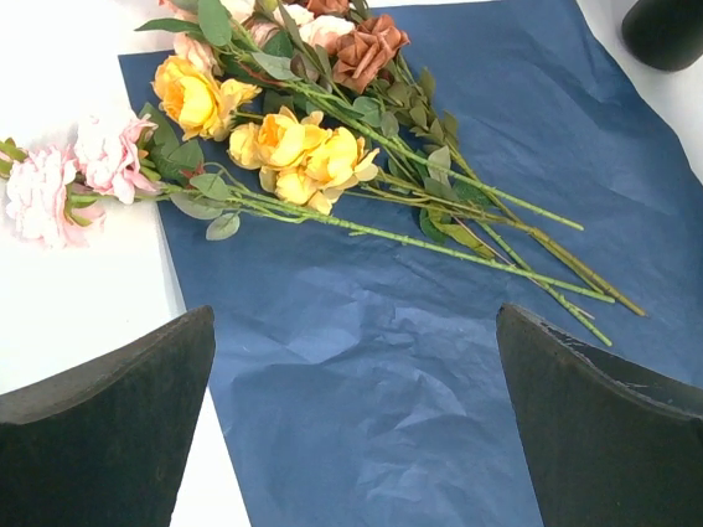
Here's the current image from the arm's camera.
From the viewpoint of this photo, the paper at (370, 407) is 36.6 cm away.
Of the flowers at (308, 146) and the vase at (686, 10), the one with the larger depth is the vase.
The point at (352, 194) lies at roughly 41.8 cm from the camera.
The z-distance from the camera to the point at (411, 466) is 35.5 cm.
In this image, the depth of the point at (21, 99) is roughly 41.4 cm.
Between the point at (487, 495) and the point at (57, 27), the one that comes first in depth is the point at (487, 495).
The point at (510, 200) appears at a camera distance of 42.4 cm.
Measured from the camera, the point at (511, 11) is 55.0 cm away.
